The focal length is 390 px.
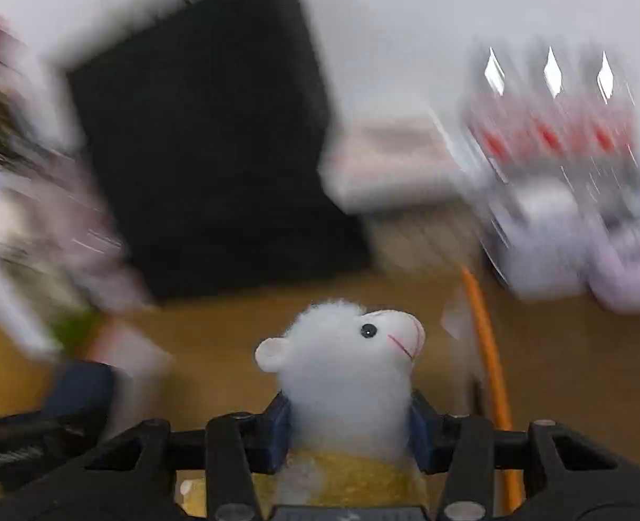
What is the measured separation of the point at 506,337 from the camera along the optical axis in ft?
0.988

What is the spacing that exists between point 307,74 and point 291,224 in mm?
134

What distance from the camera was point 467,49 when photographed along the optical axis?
0.334 m

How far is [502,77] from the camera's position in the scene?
13.17 inches

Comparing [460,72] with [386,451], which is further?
[460,72]

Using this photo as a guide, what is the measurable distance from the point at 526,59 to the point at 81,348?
0.635 meters

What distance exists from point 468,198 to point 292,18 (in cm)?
20.6

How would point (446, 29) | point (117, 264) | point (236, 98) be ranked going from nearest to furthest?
point (236, 98) → point (446, 29) → point (117, 264)

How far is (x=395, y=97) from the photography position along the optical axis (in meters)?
0.381

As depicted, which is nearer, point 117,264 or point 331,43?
point 331,43

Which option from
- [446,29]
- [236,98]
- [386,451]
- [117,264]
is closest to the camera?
[386,451]

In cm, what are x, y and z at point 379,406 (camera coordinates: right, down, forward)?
(1.8, 4.5, 11.7)

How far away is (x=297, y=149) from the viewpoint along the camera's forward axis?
313 millimetres

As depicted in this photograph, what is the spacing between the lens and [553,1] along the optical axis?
0.279 metres

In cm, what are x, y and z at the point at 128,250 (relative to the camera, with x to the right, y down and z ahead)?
(-21.7, -1.6, 41.2)

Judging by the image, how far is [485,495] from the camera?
55 mm

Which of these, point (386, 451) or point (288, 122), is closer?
point (386, 451)

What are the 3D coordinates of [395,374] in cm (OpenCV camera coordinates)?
(2.5, 3.7, 12.4)

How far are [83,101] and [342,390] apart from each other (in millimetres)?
371

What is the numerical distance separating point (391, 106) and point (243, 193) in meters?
0.177

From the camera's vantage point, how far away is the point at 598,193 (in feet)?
1.111

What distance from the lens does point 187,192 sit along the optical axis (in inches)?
14.12

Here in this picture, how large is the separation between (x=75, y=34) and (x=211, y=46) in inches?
10.30
